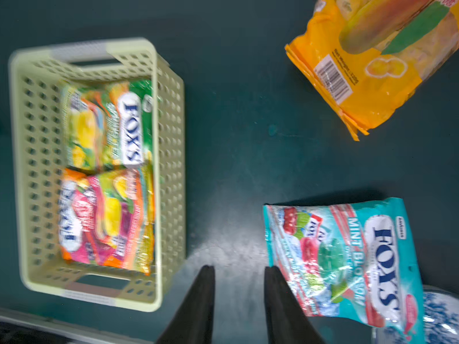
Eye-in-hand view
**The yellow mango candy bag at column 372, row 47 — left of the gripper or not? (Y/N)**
N

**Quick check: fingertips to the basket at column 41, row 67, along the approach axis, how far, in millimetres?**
About 229 millimetres.

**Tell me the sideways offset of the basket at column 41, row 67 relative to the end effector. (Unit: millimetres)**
Approximately 270 millimetres to the left.

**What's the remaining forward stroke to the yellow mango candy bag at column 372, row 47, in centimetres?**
18.0 centimetres ahead.

